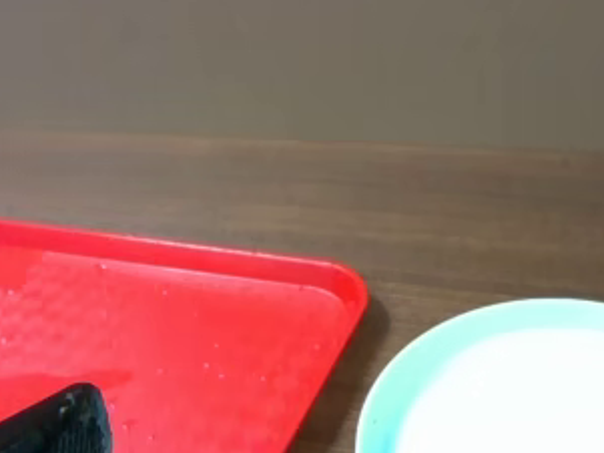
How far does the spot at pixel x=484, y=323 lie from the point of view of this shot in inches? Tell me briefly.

14.1 in.

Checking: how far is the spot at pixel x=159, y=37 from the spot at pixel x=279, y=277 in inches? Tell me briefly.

13.7 in

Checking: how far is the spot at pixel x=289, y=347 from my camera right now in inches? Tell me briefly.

Depth: 15.7 in.

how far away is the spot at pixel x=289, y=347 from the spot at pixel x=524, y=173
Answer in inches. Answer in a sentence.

They're about 11.0 in apart.

